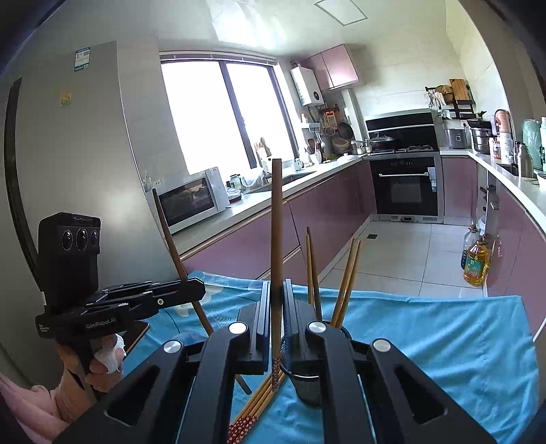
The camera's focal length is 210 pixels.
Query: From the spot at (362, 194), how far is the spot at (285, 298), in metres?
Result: 2.385
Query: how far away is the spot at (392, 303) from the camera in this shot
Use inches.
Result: 13.2
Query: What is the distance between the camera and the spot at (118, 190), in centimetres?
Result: 53.3
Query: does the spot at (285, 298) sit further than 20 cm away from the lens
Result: No
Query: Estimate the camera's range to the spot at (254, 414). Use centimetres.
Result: 21.6
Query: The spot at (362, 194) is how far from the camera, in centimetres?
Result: 220.6
